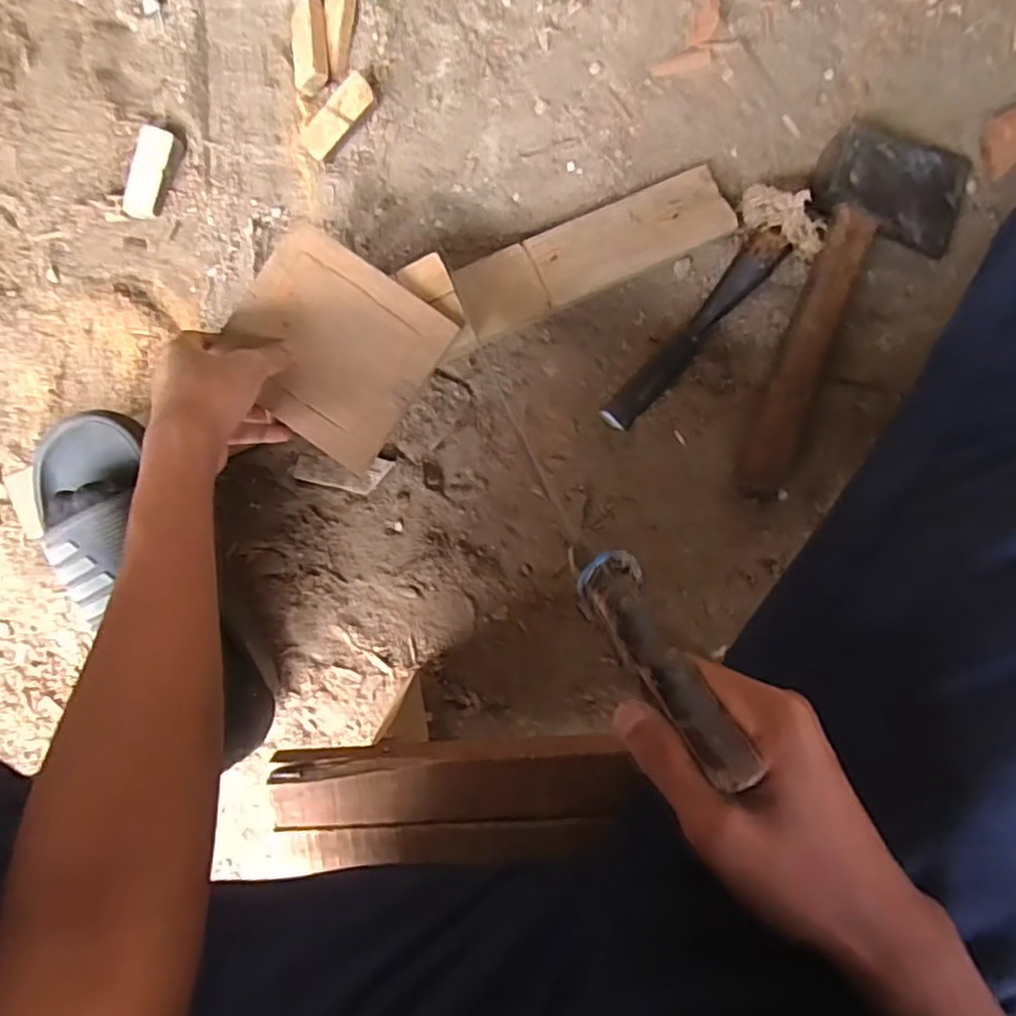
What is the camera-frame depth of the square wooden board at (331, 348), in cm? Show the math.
Edge pixels: (248, 287), (414, 399)
Actual size parallel to the image plane ≈ 13.9 cm
Apparent size = √((414 − 248)² + (399 − 287)²) = 200 px
Focal length ≈ 690 px
Distance from the camera = focal length × actual size / apparent size = 690 × 13.9 / 200 = 48.0 cm
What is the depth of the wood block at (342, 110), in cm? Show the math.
Edge pixels: (368, 81), (306, 153)
Actual size parallel to the image plane ≈ 7.6 cm
Apparent size = √((368 − 306)² + (153 − 81)²) = 95 px
Distance from the camera = focal length × actual size / apparent size = 690 × 7.6 / 95 = 55.2 cm
